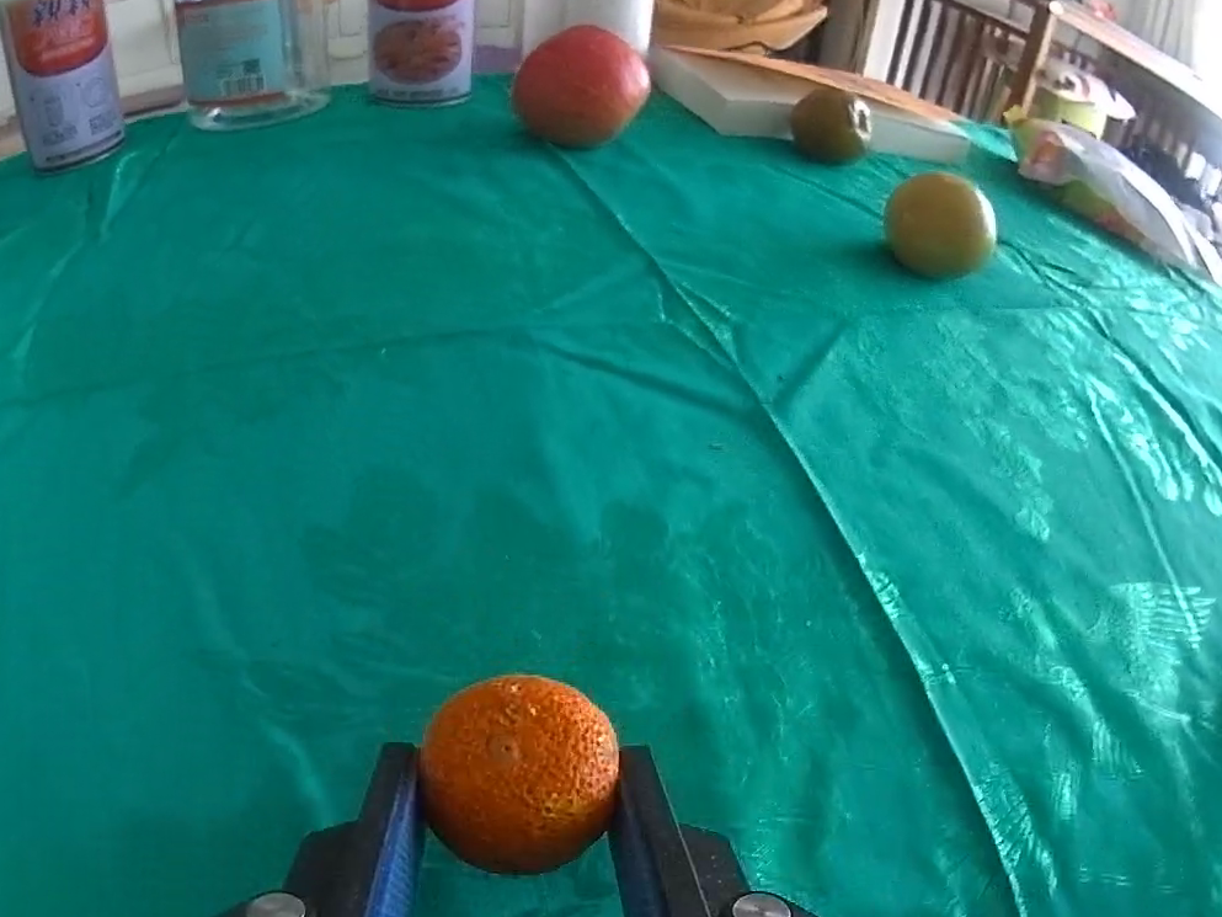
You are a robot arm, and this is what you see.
Prompt: In a mirrored copy of this image, which would be further left, the brownish pear near column 830, row 126 or the small orange tangerine near column 517, row 789?
Response: the brownish pear

Prompt: If the green-yellow pear near column 940, row 225 is going to bump into the small orange tangerine near column 517, row 789 by moving sideways, it has to move which way in the picture, right or left?
Response: left

Prompt: Which of the small orange tangerine near column 517, row 789 or the brownish pear near column 830, row 126 could the wrist camera touch with a shorter straight move?
Response: the small orange tangerine

Prompt: Would you be wrong to say the green-yellow pear near column 940, row 225 is in neither the centre nor the left of the picture?
Response: no

Prompt: Would denying that the brownish pear near column 830, row 126 is to the left of the red apple near column 580, row 85 be a mistake?
Response: no

Prompt: Of the green-yellow pear near column 940, row 225 and the small orange tangerine near column 517, row 789, is the small orange tangerine near column 517, row 789 the one that isn't nearer the camera?
Response: no

